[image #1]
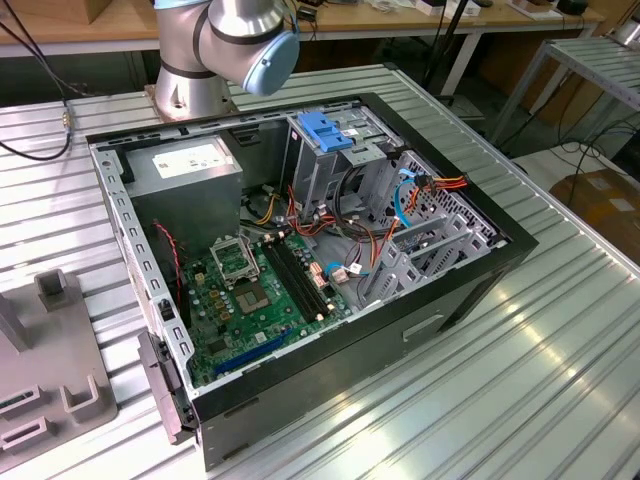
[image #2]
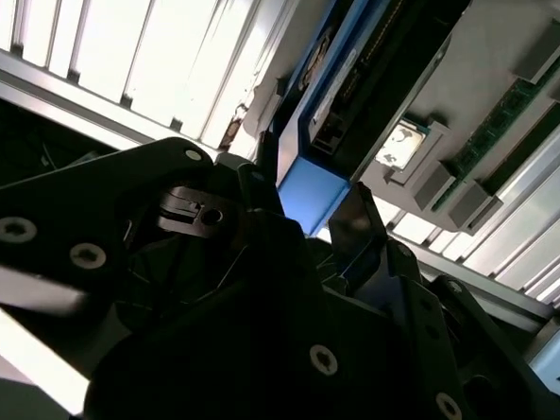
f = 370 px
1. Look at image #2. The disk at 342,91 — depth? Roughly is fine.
119 mm
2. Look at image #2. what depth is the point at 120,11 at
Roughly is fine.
243 mm
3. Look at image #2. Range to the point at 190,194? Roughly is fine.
101 mm
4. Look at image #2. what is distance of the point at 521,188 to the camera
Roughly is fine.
307 mm
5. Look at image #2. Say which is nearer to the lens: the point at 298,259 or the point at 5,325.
the point at 5,325
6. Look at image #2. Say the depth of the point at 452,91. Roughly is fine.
260 mm
